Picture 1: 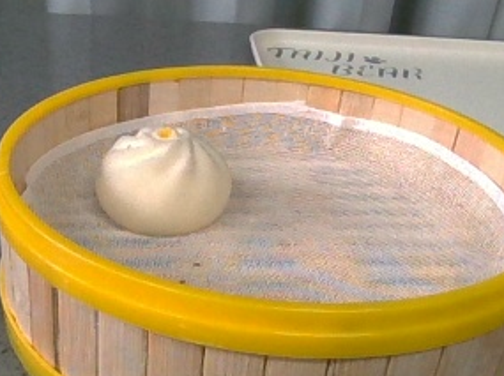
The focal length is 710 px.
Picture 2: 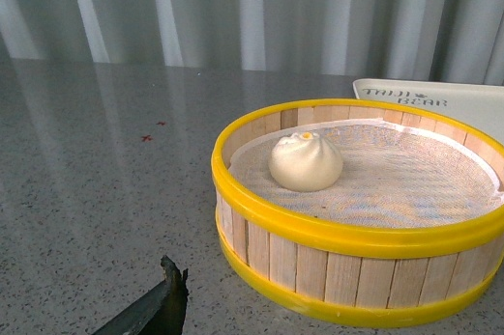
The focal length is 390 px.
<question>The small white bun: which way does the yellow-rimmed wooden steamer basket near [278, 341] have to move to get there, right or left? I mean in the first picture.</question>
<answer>left</answer>
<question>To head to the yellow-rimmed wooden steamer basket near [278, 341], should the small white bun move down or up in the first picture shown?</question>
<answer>down</answer>
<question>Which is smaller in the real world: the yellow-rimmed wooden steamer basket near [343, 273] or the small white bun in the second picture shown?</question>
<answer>small white bun</answer>
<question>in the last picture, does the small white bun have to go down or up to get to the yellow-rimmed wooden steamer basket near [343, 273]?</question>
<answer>down</answer>
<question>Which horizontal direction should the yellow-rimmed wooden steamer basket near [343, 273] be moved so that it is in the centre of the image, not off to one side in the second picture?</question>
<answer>left</answer>
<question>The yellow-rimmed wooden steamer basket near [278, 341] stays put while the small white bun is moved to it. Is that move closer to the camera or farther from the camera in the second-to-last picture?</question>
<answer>closer</answer>
